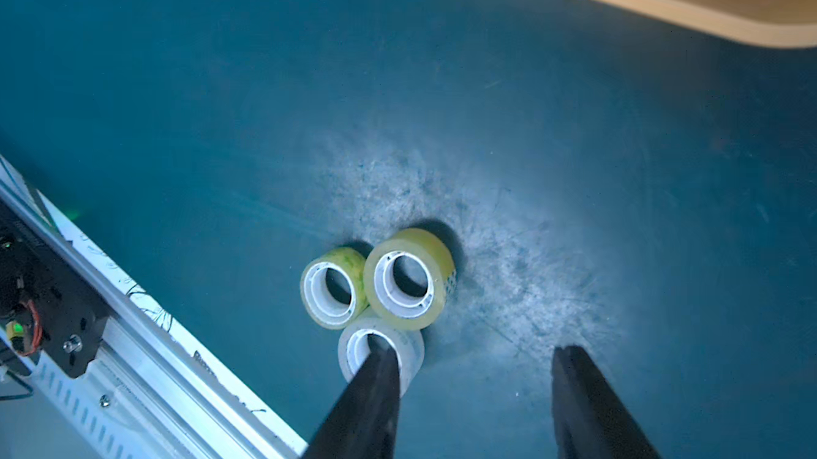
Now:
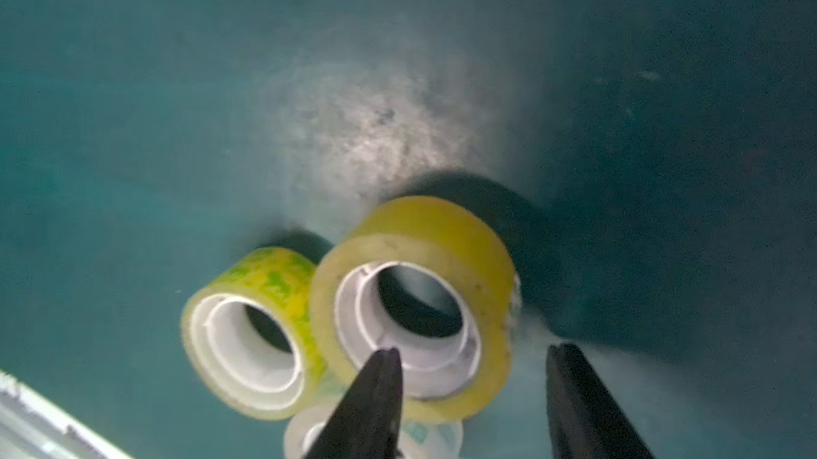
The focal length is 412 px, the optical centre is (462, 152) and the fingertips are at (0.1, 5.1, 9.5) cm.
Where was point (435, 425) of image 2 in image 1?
[407, 331]
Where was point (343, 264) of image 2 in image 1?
[381, 252]
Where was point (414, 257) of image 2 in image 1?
[412, 252]
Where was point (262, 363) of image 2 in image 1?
[335, 301]
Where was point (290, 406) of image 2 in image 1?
[345, 322]
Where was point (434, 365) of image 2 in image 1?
[412, 304]
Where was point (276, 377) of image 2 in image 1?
[340, 309]
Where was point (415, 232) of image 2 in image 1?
[414, 240]
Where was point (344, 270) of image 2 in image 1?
[381, 255]
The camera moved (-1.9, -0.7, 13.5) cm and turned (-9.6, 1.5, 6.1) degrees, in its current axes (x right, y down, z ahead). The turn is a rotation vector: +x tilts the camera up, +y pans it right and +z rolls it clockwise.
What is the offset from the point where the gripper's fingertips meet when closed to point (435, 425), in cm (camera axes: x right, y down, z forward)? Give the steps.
In image 1: (407, 331)
Lens distortion: small
Without the rotation = (407, 331) rotated by (9.6, -1.5, -6.1) degrees = (414, 259)
Parallax in y = 259 − 425 = -166 px
Pixels from centre = 259 − 152 = 107 px
Depth = (focal length × move down − pixels from centre × move ahead) / parallax = (412 × (-0.7) − 107 × 13.5) / (-166) = (-288.4 − 1444.5) / (-166) = -1732.9 / (-166) = 10.4 cm
Right of the camera ≈ -0.7 cm
Down from the camera ≈ 6.4 cm
Offset = (right, down, depth) − fingertips = (-0.7, 6.4, 10.4) − (0.1, 5.1, 9.5) = (-0.8, 1.3, 0.9) cm
Would closing now pinch that exact spot? maybe
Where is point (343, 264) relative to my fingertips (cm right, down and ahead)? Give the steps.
In image 1: (381, 252)
Lens distortion: small, but non-square pixels can throw off triangulation
Estimated depth ≈ 9.3 cm
Right of the camera = (x − centre x) × depth / focal length = (343 − 462) × 9.3 / 412 = -2.7 cm
Down from the camera = (y − centre y) × depth / focal length = (264 − 152) × 9.3 / 412 = 2.5 cm
Offset = (right, down, depth) − fingertips = (-2.7, 2.5, 9.3) − (0.1, 5.1, 9.5) = (-2.8, -2.6, -0.2) cm
Would closing now pinch that exact spot? no
